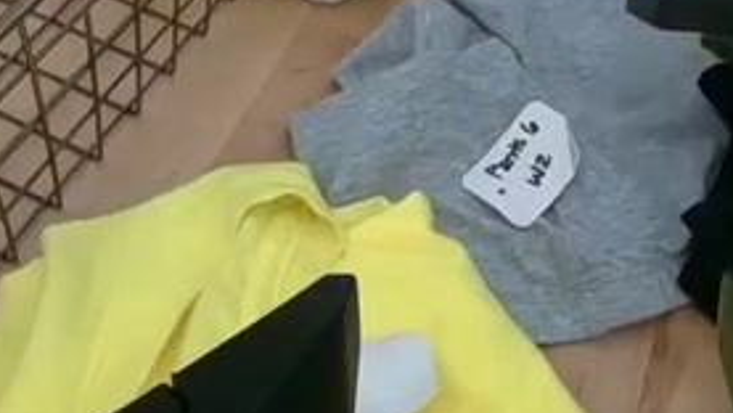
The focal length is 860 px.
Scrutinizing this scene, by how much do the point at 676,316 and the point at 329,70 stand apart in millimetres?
180

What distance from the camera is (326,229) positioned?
31.0 centimetres

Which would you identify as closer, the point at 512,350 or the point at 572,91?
the point at 512,350

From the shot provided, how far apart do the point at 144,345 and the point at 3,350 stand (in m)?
0.04

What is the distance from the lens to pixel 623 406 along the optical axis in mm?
309

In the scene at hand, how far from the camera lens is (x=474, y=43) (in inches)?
14.72

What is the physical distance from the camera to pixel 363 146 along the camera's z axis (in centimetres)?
33.9

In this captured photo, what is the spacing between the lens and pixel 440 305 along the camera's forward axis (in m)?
0.30

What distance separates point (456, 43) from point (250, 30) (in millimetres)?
94

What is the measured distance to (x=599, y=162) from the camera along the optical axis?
1.143 feet

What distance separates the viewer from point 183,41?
38.4 cm

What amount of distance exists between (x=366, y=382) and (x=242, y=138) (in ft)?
0.42

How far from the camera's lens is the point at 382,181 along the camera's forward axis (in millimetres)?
335

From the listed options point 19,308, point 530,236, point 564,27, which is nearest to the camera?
point 19,308

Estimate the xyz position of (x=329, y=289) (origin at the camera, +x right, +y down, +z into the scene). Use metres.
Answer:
(-0.004, 0.010, 0.102)

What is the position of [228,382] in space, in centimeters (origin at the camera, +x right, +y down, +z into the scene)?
(-1.2, 1.5, 7.7)

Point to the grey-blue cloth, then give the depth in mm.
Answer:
(525, 157), 345 mm

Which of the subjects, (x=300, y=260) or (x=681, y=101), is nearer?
(x=300, y=260)
